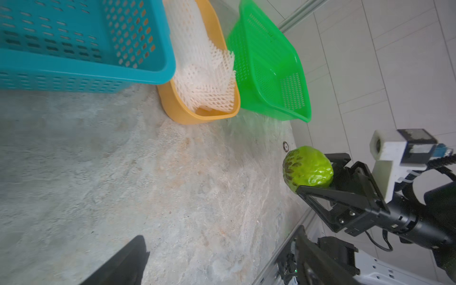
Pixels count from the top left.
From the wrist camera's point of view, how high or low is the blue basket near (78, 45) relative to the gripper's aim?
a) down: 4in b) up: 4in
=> b
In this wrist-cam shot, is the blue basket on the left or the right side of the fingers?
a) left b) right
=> a
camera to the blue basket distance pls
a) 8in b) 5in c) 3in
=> a
